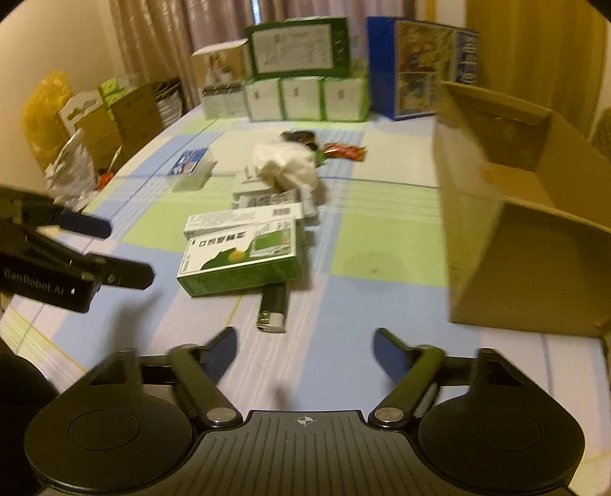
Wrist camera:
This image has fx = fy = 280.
Question: Out of pixel (351, 21) and the black lighter seen at (273, 307), which one is the farther away? Answer in JSON.
Answer: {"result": "pixel (351, 21)"}

Question: Would the white box seen at (244, 219) be farther from the viewpoint than the white cloth seen at (286, 160)? Answer in JSON.
Answer: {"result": false}

Question: What's the depth of the red snack packet seen at (344, 151) in this frame in m? Answer in JSON.
Answer: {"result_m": 0.418}

Question: What's the as-the-crow-flies distance from the white cloth seen at (286, 160) to the blue card pack seen at (189, 162) in m? Answer in JSON.
Answer: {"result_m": 0.190}

Question: In this picture, how far from the camera is the blue card pack seen at (189, 162) in m? Answer in JSON.
Answer: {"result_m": 0.413}

Question: Estimate the camera's range to the open cardboard box seen at (516, 206). (Unit: m) Answer in JSON.
Answer: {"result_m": 0.129}

Question: So how far away from us is the blue box seen at (420, 65) in this picture in m? Answer in JSON.
Answer: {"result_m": 0.440}

Question: Which is farther out, pixel (250, 224) or pixel (352, 107)? Answer in JSON.
Answer: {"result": "pixel (352, 107)"}

